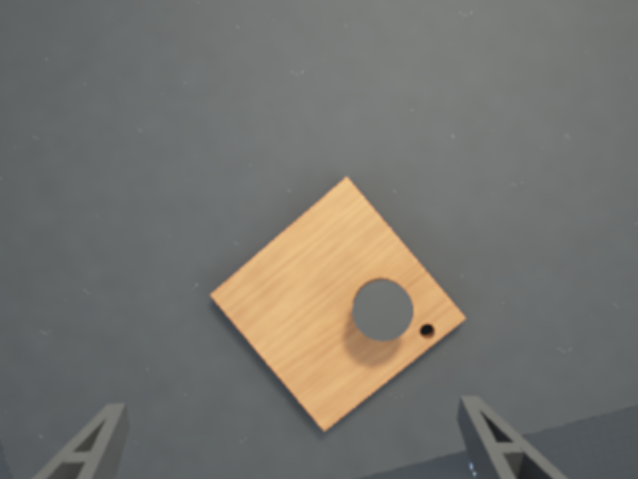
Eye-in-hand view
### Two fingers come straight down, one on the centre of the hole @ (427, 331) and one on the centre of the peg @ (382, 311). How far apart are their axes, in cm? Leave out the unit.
4.6

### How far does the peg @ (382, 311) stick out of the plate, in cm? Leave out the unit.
4.0

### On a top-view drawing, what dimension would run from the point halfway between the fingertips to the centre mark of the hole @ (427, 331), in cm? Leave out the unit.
8.4

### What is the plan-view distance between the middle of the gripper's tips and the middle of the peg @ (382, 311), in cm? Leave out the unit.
3.9

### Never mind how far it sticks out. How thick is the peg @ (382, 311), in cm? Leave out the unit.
4.9

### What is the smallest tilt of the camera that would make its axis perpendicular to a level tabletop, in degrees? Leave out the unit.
4

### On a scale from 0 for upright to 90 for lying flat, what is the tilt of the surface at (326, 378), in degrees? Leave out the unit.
90

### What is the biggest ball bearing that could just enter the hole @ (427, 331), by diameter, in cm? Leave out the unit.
1.4

